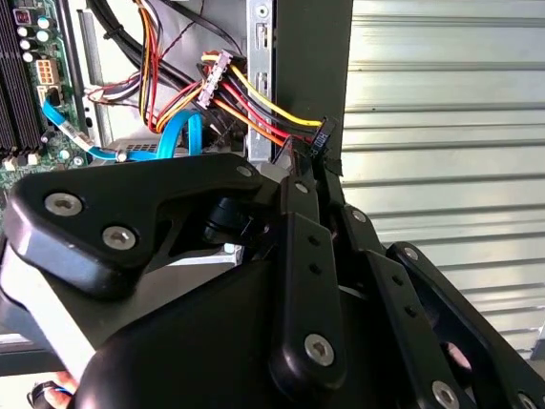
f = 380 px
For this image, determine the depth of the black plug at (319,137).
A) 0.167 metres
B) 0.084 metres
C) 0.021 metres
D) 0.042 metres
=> A) 0.167 metres
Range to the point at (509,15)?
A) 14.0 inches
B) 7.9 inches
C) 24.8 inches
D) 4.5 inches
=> A) 14.0 inches
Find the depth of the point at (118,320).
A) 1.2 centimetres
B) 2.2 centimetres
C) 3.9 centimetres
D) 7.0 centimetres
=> D) 7.0 centimetres
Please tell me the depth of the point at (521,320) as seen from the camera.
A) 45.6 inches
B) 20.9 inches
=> B) 20.9 inches
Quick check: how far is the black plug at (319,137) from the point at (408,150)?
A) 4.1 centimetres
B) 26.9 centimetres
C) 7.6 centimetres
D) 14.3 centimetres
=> B) 26.9 centimetres
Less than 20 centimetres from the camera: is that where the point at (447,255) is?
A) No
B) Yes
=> A) No
